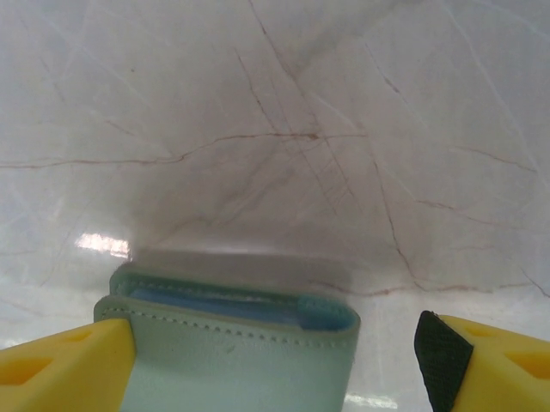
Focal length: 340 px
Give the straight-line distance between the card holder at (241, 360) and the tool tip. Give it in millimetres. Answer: 12mm
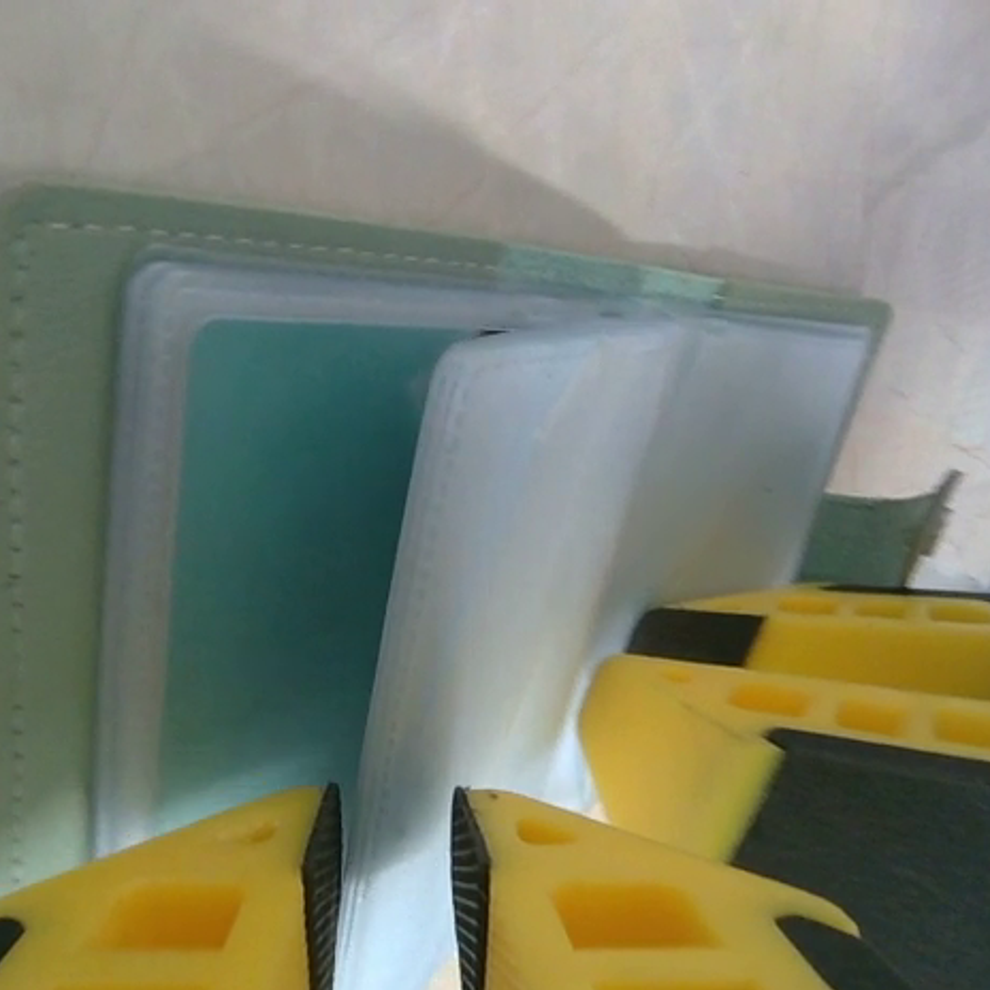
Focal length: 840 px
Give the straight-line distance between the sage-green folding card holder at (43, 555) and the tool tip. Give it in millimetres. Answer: 48mm
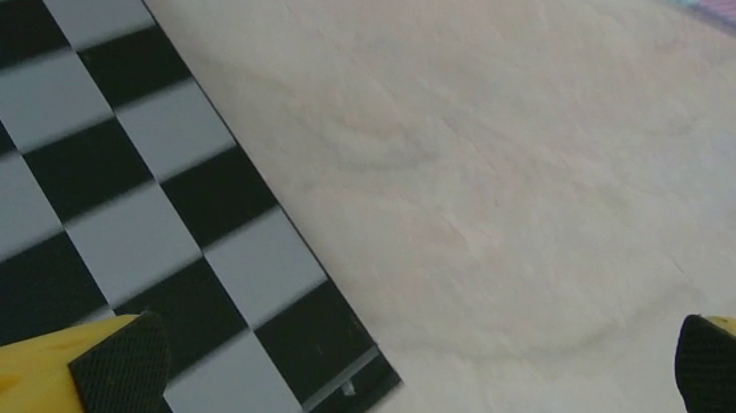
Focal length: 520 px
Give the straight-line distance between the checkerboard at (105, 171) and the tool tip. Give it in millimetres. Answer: 200mm
